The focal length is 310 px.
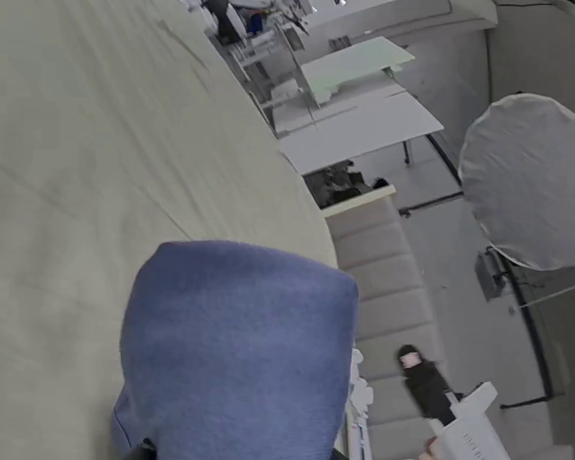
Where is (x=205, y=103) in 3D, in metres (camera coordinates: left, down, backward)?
(0.148, -0.250, -0.566)

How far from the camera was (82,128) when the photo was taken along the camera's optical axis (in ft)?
0.716

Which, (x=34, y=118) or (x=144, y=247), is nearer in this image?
(x=34, y=118)

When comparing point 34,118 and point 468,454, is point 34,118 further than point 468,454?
No

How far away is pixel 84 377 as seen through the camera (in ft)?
0.461

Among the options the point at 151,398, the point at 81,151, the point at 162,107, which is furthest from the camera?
the point at 162,107

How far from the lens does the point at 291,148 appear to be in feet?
11.948

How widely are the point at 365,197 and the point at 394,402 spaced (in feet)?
3.095

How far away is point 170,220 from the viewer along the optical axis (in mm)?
303

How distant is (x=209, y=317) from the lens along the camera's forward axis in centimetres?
7.2

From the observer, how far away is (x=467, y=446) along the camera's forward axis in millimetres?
282

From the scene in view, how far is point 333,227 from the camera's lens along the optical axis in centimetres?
150.2

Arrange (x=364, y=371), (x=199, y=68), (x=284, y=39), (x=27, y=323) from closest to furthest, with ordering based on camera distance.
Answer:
1. (x=27, y=323)
2. (x=199, y=68)
3. (x=364, y=371)
4. (x=284, y=39)

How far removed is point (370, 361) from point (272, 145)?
2.875ft

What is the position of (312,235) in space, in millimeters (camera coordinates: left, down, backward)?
(-93, 18, -1171)

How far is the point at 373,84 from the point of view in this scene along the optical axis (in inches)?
155.29

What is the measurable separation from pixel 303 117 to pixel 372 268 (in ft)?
10.326

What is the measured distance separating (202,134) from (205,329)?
471mm

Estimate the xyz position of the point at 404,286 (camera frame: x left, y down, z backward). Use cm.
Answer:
(-48.4, 21.2, -122.2)

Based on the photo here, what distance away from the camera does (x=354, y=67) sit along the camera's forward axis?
3929mm

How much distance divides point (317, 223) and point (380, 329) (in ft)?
1.800

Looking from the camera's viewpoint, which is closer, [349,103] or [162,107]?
[162,107]
